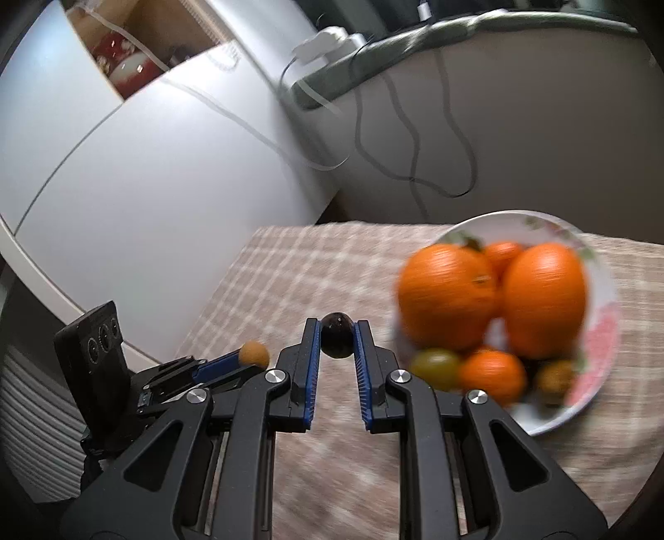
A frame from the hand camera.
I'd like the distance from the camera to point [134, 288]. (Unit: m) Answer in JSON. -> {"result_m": 0.349}
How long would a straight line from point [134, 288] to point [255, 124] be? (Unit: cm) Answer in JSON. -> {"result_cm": 42.7}
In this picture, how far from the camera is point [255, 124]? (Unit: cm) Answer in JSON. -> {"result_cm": 50.0}
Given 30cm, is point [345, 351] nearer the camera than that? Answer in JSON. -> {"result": true}
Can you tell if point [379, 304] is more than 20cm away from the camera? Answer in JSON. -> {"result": true}
